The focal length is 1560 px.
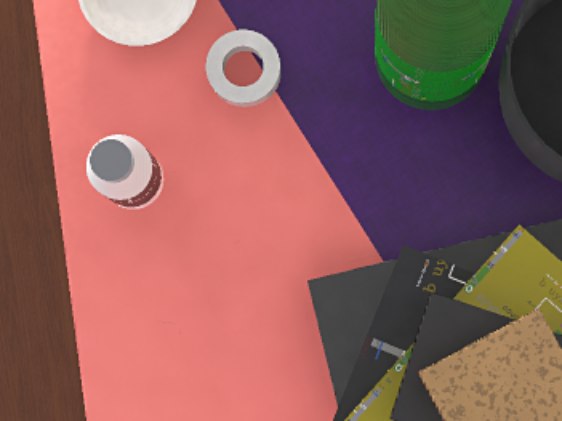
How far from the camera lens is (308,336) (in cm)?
120.6

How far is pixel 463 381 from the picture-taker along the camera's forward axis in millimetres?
1061

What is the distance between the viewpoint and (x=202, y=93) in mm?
1230

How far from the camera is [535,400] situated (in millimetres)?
1057

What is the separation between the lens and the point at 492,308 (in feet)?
3.695

